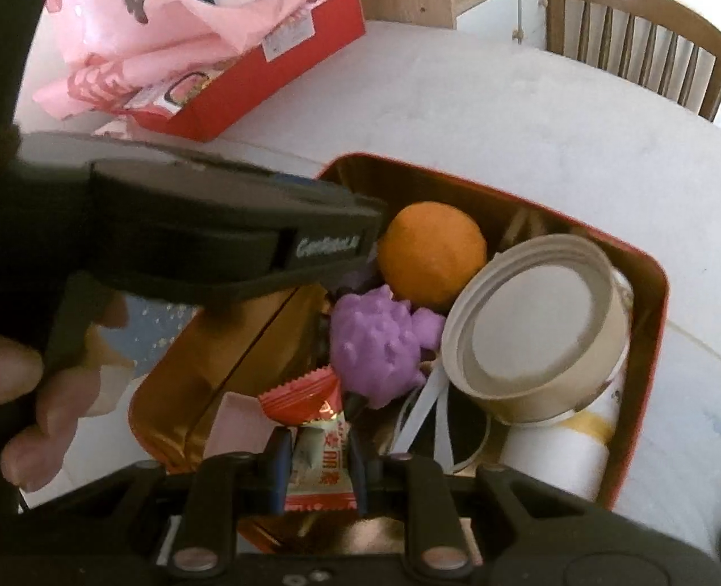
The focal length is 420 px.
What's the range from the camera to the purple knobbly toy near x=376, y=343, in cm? 16.7 centimetres
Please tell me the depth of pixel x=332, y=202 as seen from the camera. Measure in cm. 10.6 centimetres
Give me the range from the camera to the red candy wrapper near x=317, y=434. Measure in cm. 12.5 centimetres
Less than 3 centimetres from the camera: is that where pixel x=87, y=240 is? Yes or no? no
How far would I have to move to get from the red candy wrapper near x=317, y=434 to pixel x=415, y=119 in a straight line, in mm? 300 millimetres
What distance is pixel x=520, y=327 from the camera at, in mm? 152 millimetres
